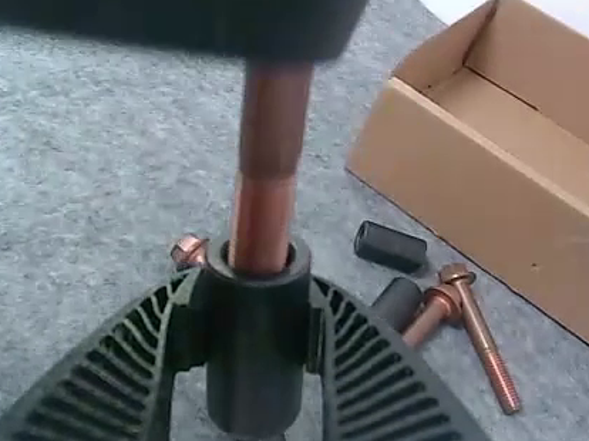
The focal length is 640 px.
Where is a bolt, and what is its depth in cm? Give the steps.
Pixel: (455, 273)
Edges: (451, 265), (520, 408)
Span in the image = sqrt((520 - 451)^2 + (408 - 265)^2) = 159 px
True span ≈ 7.3 cm
Depth = focal length * true span / span in the image = 640 * 7.3 / 159 = 29.4 cm
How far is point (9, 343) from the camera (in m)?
0.251
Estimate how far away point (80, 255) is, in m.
0.287
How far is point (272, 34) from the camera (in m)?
0.068
